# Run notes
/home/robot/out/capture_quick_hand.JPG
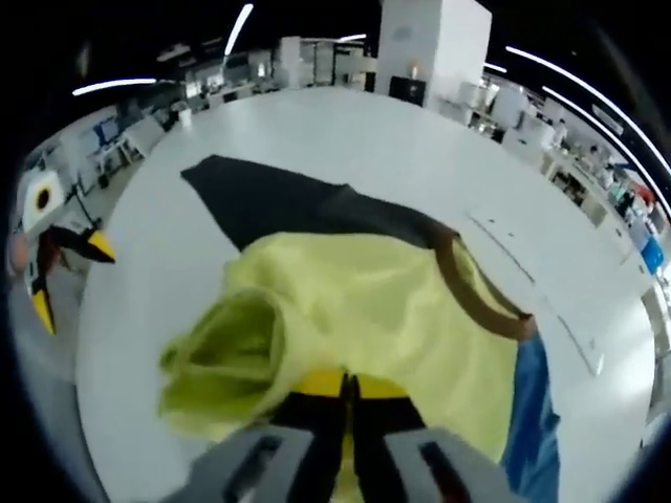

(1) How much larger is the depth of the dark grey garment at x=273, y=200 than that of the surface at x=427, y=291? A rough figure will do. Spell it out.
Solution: eight centimetres
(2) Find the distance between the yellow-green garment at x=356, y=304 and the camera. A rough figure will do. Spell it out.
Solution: sixteen centimetres
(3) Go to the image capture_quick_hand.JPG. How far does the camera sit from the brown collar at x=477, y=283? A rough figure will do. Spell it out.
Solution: eighteen centimetres
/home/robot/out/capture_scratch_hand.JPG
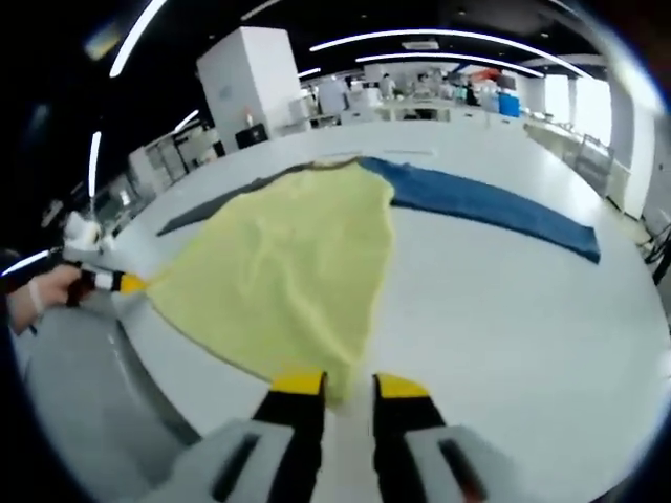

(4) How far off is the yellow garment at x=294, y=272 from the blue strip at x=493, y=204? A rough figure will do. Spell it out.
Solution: twenty-seven centimetres
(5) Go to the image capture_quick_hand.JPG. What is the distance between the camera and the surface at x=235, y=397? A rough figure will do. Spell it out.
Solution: eleven centimetres
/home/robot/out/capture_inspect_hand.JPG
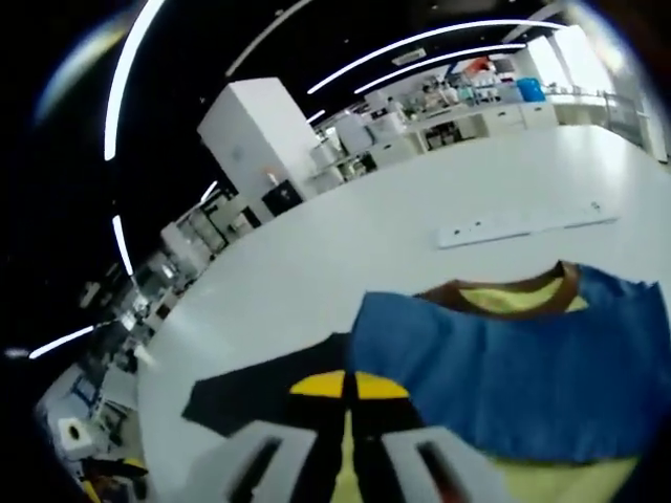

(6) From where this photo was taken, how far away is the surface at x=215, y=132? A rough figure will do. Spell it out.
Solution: two hundred twenty centimetres
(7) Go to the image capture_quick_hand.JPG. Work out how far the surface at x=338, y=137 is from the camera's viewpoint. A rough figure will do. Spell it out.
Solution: forty-one centimetres
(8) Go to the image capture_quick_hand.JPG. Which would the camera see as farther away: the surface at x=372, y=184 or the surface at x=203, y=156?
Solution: the surface at x=203, y=156
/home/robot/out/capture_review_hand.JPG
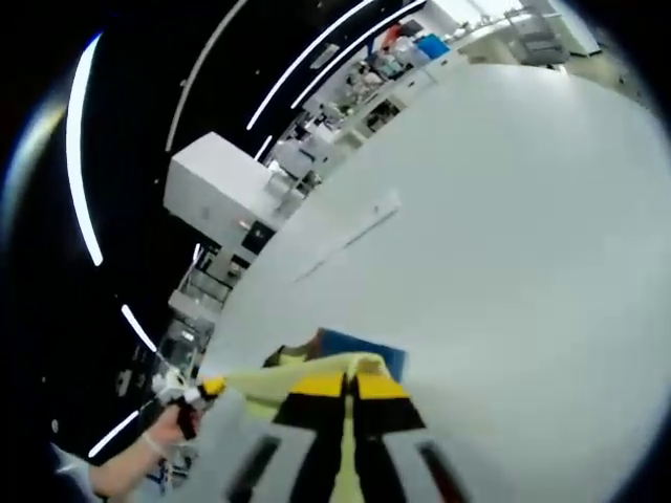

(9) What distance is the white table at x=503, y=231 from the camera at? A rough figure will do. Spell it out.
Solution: fifteen centimetres
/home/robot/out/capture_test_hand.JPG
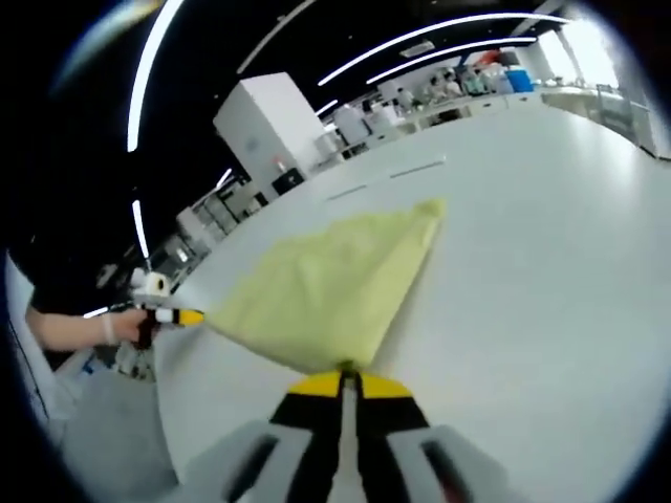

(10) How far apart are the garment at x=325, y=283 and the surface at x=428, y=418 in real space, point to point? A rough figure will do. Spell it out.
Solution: fifteen centimetres
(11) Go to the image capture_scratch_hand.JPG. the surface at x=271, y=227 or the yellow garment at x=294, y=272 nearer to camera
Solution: the yellow garment at x=294, y=272
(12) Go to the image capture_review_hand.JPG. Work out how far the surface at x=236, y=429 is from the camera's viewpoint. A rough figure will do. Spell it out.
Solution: thirty-four centimetres
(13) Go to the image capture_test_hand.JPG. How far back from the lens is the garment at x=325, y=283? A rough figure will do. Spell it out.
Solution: twenty centimetres
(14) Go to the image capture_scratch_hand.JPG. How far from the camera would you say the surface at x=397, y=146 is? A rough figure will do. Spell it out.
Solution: forty-nine centimetres
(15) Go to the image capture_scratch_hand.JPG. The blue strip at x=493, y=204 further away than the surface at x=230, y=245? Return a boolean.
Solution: false
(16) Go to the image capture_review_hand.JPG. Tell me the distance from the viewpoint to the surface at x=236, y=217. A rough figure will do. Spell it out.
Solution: two hundred sixty-nine centimetres
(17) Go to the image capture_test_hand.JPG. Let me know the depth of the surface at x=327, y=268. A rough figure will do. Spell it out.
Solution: twenty-two centimetres
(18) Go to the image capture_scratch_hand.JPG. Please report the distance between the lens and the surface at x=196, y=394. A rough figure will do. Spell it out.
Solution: thirteen centimetres
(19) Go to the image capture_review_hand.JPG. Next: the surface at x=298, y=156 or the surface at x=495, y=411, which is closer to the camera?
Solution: the surface at x=495, y=411
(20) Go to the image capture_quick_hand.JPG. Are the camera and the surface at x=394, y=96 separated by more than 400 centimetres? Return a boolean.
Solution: false
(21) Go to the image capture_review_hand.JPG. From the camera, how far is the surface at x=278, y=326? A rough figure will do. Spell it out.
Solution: forty-four centimetres
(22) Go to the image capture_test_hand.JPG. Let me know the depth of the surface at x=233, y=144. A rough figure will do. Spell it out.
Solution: two hundred seventy-two centimetres
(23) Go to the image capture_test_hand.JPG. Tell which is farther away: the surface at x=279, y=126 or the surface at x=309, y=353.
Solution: the surface at x=279, y=126
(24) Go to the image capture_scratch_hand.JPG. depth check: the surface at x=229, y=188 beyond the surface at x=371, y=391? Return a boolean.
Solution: true
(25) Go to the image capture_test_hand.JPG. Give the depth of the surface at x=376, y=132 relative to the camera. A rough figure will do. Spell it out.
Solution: two hundred six centimetres
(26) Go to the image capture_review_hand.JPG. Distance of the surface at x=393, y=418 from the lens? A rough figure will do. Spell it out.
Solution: seven centimetres
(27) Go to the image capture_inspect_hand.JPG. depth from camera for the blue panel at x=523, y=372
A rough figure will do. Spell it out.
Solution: eleven centimetres
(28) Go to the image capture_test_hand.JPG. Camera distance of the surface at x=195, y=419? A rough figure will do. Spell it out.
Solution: sixteen centimetres
